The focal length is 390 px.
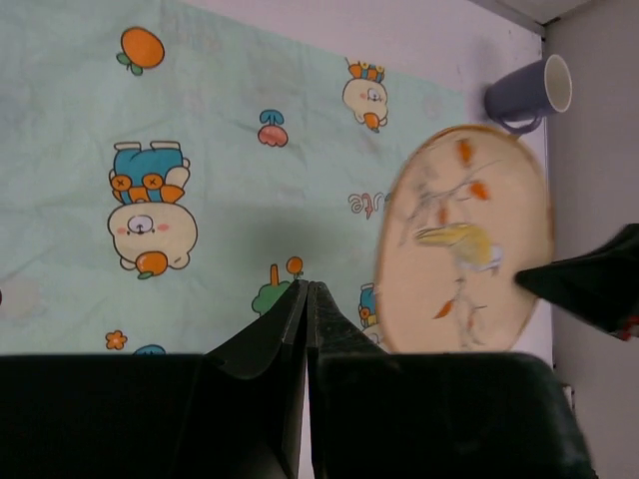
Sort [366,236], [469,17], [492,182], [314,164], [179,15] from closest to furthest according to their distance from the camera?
[492,182] < [179,15] < [314,164] < [366,236] < [469,17]

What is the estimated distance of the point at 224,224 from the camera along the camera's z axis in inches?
14.82

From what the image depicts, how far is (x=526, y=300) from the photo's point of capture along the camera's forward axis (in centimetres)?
35.2

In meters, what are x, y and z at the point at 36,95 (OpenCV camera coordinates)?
(-0.218, -0.114, 0.294)

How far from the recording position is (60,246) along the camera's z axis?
0.302m

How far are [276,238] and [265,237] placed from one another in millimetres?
13

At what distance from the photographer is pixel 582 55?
74.0 cm

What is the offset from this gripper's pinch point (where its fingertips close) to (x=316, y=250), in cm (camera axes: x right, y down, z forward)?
(-0.1, -1.0, 28.9)

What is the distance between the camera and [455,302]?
1.025ft

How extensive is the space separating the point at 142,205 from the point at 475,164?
27.8 centimetres

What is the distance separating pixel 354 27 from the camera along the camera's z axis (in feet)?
1.553

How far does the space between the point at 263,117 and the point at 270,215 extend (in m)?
0.100

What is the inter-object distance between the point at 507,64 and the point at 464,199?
1.657ft

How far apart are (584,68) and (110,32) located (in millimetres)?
811

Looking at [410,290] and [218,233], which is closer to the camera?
[410,290]

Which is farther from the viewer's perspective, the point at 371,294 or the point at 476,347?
the point at 371,294

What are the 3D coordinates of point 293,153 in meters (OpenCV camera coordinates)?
(-0.032, -0.099, 0.421)

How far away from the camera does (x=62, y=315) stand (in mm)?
303

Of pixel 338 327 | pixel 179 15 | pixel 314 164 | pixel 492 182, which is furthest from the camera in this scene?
pixel 314 164

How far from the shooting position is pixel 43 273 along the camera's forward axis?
296mm

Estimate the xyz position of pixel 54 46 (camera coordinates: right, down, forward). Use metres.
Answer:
(-0.208, -0.155, 0.300)

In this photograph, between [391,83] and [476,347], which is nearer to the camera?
[476,347]

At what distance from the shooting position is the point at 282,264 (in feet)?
1.355

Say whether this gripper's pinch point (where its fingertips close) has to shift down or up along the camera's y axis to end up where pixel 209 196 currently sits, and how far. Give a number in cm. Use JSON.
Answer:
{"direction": "up", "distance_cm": 6.2}

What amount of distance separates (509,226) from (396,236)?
0.130 meters

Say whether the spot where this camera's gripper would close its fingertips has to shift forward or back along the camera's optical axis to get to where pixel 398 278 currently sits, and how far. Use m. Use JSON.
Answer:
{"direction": "forward", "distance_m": 0.125}

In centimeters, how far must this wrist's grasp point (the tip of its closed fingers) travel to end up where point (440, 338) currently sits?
19.0
